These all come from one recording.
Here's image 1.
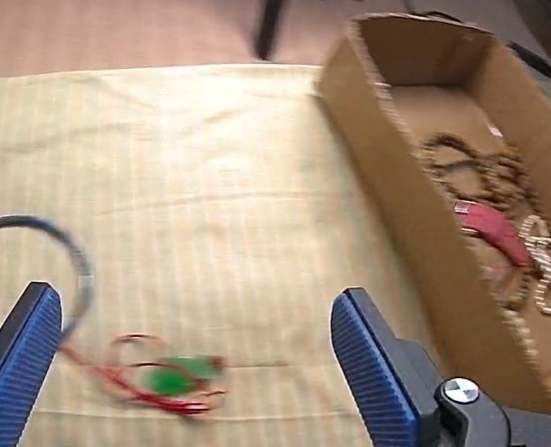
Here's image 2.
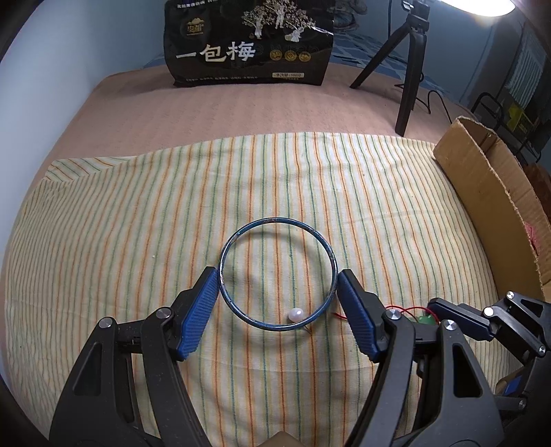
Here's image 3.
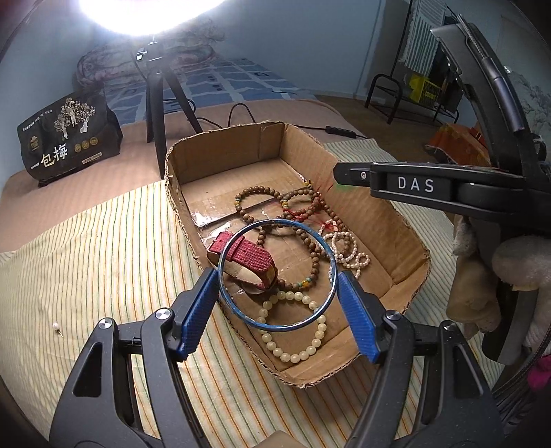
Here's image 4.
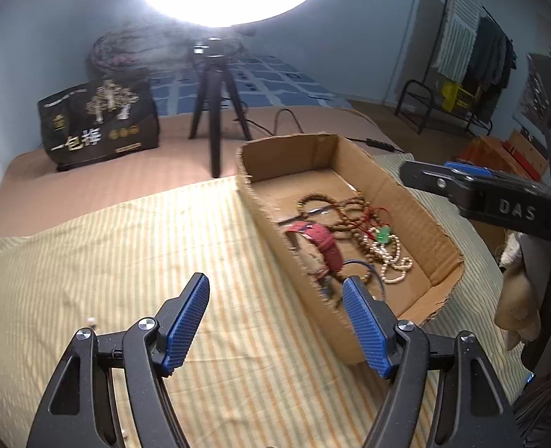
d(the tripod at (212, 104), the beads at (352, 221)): 24.6 cm
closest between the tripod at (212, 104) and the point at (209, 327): the point at (209, 327)
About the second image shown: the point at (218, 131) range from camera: 19.4 cm
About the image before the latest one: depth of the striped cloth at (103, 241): 18.8 cm
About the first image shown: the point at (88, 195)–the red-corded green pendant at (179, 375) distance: 10.2 cm
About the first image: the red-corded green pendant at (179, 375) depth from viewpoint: 20.4 cm
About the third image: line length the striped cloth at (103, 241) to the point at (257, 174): 21.8 cm
